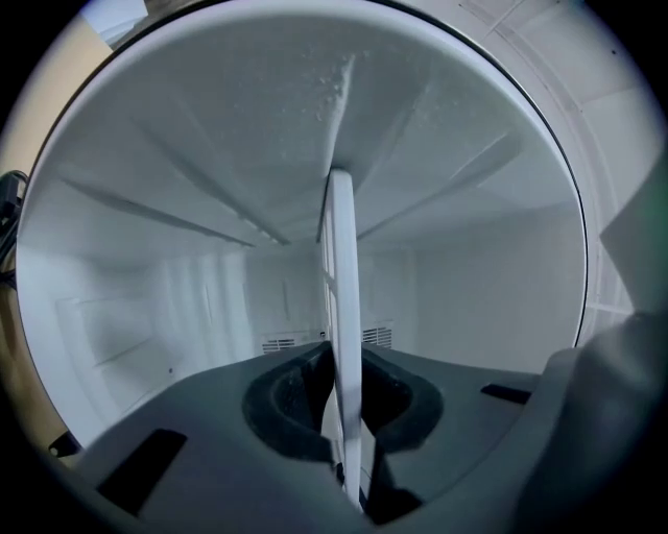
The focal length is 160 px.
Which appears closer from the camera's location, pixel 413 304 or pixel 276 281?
pixel 276 281

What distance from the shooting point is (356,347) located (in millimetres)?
67

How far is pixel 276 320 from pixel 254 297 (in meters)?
0.04

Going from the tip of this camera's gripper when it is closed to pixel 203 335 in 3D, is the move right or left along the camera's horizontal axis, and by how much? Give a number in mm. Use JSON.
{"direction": "left", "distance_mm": 207}

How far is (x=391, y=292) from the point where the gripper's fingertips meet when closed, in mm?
148

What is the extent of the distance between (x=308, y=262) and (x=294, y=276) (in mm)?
27

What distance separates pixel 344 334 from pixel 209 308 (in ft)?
0.73

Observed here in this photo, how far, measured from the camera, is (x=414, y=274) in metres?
0.23

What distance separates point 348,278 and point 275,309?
0.17m

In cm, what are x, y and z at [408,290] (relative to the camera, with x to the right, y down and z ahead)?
(11.6, 3.8, 23.6)

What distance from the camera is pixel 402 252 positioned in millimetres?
234

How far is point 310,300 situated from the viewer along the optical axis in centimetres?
21.3

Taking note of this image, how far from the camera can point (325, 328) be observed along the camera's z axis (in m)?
0.22

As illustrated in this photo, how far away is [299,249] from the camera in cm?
20.6

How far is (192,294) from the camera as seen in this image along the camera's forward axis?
18.0 cm

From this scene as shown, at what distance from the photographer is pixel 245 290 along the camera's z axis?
198 millimetres

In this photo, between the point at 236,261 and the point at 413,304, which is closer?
the point at 236,261

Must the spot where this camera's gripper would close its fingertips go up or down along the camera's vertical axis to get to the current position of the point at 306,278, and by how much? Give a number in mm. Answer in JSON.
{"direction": "up", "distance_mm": 36}

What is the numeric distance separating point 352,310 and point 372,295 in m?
0.17

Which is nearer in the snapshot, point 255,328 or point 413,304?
point 255,328

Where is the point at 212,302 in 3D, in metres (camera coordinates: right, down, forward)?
(-0.175, 0.052, 0.188)

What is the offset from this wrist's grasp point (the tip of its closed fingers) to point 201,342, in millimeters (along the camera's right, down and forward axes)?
(-212, 63, 74)

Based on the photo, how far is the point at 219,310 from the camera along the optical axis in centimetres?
19.1

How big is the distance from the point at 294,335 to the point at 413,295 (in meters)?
0.19

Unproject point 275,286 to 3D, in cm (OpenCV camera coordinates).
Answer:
(-8.2, 2.7, 20.5)
